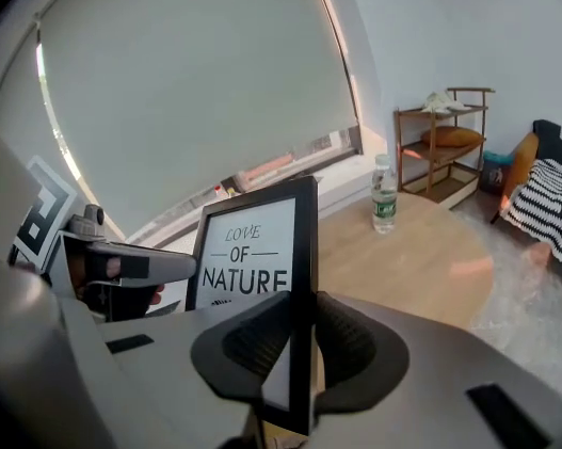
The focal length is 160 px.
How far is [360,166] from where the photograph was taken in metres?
0.992

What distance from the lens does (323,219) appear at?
0.616 metres

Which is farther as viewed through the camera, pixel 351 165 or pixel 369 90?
pixel 351 165

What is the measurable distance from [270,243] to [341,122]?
1.153m

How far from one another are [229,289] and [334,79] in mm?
1214

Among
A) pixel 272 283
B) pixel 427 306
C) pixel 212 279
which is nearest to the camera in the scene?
pixel 272 283

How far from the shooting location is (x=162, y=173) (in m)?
0.869

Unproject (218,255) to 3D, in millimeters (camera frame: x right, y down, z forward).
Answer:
(-61, 30, 154)

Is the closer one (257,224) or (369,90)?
(257,224)

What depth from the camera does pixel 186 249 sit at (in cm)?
118.4

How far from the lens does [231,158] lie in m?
0.929

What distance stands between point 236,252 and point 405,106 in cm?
124.8

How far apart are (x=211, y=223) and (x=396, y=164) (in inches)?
47.71

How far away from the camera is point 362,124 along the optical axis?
0.937 metres

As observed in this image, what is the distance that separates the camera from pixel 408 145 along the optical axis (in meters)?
0.823

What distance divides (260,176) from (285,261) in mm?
1218

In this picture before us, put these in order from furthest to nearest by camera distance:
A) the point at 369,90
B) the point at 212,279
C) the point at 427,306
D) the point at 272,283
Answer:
1. the point at 369,90
2. the point at 427,306
3. the point at 212,279
4. the point at 272,283

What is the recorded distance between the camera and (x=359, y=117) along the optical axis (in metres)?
0.919

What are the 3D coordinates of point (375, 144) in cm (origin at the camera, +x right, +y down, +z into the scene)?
(65.0, -55.0, 92.0)

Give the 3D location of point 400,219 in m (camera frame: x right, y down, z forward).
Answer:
(0.400, -0.011, 0.459)

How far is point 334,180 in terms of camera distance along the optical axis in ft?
3.211

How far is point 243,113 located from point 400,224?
0.950 m

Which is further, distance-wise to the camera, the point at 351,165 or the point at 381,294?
the point at 351,165
